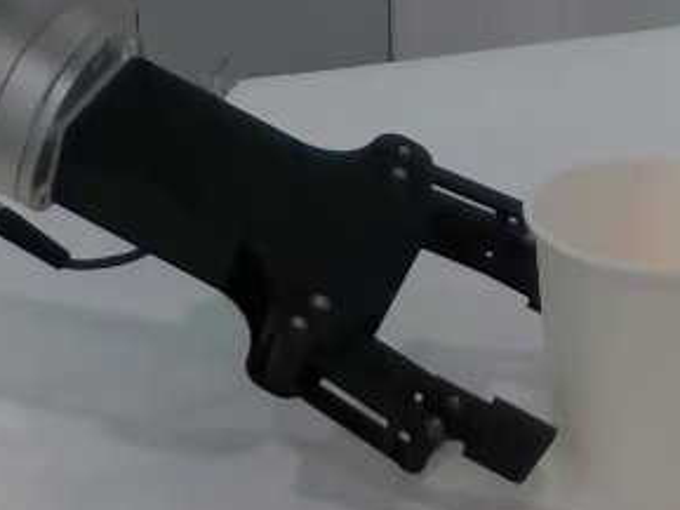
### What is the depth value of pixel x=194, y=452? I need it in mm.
408

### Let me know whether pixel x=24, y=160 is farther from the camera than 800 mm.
no

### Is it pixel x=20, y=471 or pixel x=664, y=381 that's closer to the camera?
pixel x=664, y=381

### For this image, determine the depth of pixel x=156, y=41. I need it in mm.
1804

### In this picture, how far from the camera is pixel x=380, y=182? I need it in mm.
345

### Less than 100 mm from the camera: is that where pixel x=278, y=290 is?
no

